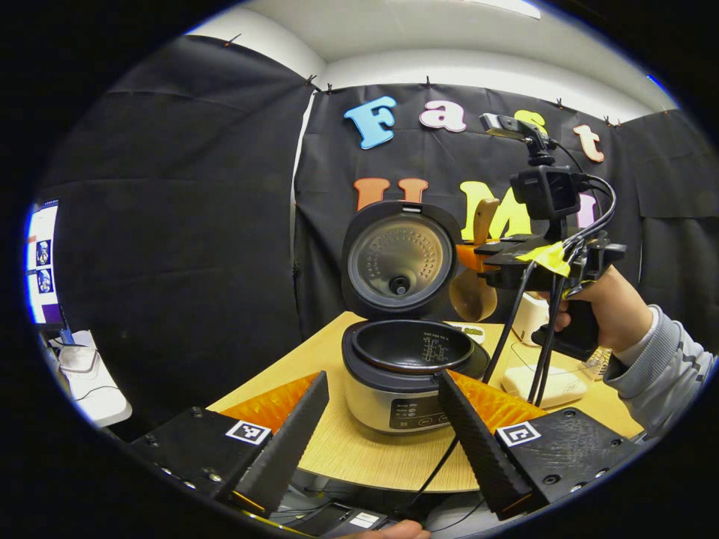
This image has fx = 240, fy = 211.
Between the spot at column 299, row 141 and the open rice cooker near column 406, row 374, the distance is 123.5 cm.
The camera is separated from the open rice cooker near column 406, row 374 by 28.0 cm.
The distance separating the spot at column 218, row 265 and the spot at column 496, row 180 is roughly 122.8 cm.
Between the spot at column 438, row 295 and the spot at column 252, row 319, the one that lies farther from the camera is the spot at column 252, row 319.
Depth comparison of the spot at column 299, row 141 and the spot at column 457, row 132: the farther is the spot at column 299, row 141.
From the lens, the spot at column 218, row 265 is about 80.4 cm away.
